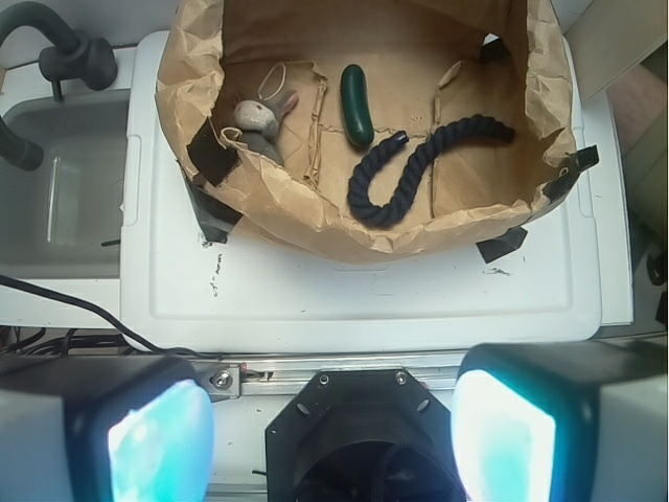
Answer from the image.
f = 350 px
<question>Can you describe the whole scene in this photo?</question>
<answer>An open brown paper bag is taped to a white plastic surface and holds a grey plush animal, a dark green cucumber-shaped object and a dark twisted rope. A grey sink with a dark tap is on the left. Parts of a gripper with glowing blue-white pads are at the bottom.</answer>
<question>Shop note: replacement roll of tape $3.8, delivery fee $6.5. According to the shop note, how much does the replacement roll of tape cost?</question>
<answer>The replacement roll of tape costs $3.8.</answer>
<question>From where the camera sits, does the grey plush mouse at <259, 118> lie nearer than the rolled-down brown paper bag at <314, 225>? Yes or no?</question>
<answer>no</answer>
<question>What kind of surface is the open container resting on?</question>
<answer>A white plastic lid-like surface</answer>
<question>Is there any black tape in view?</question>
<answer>Yes, there are pieces of black tape in view.</answer>
